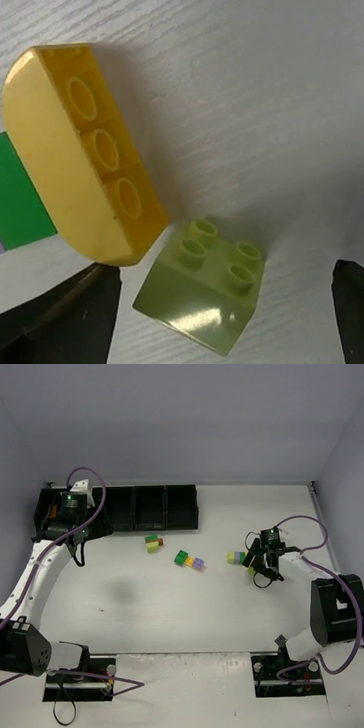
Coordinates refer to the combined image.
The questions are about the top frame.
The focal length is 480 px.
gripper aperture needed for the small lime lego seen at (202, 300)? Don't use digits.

three centimetres

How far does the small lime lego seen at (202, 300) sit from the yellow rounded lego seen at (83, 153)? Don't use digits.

five centimetres

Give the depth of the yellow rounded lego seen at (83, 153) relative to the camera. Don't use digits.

twelve centimetres

